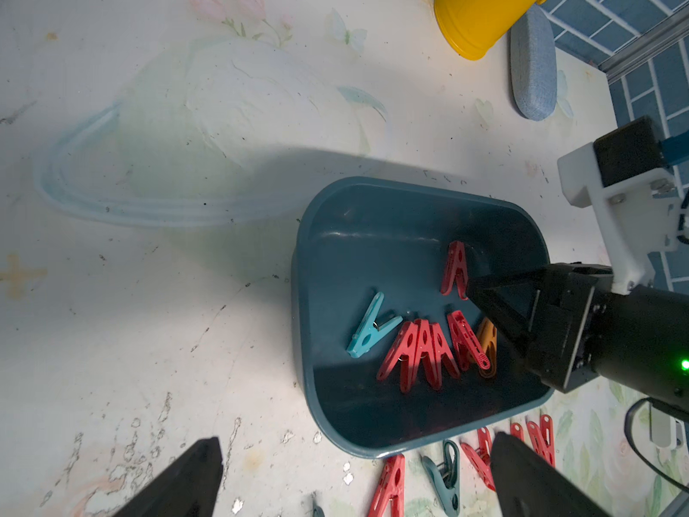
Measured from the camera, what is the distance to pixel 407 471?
239mm

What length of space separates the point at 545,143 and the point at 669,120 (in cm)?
33.3

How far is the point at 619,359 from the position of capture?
170 mm

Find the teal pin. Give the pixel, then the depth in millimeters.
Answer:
(371,326), 235 millimeters

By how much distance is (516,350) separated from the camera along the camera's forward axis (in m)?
0.213

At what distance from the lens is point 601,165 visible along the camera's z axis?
0.158 metres

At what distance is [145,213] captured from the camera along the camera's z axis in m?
0.199

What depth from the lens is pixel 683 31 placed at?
0.508 meters

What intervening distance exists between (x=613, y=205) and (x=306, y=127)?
229 mm

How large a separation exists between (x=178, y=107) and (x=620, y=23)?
0.728 m

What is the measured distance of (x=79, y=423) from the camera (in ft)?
0.545

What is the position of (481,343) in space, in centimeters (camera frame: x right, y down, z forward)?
(13.4, 7.8, 27.2)

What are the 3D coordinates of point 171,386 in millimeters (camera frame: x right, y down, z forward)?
(-110, 77, 186)

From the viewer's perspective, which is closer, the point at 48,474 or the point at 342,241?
the point at 48,474

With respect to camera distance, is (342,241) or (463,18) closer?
(342,241)

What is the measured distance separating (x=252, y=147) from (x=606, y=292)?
269 millimetres

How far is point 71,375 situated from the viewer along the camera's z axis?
169 millimetres

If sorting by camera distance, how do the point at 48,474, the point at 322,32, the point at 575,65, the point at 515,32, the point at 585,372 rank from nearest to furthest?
the point at 48,474, the point at 585,372, the point at 322,32, the point at 515,32, the point at 575,65
